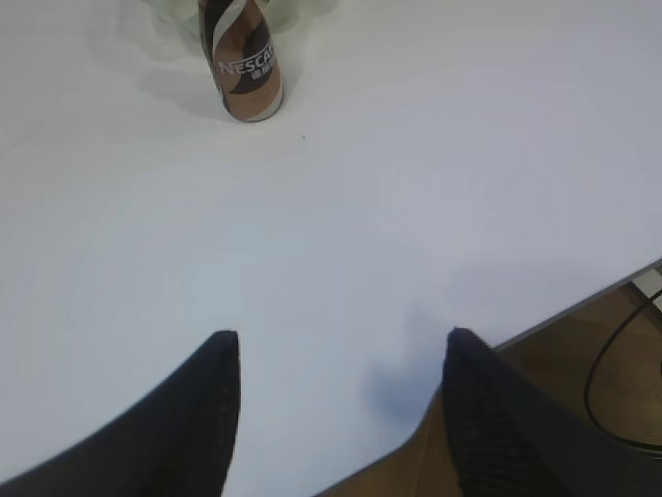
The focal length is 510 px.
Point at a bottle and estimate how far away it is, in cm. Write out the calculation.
Position in the image: (238, 46)
Edge pixels: (210, 65), (273, 49)
Apparent size = √((273 - 210)² + (65 - 49)²) = 65 px
Real size ≈ 5.3 cm
Depth = focal length × real size / apparent size = 510 × 5.3 / 65 = 41.6 cm
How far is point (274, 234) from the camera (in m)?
0.39
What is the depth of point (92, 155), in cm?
46.0
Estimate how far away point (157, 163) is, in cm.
44.7
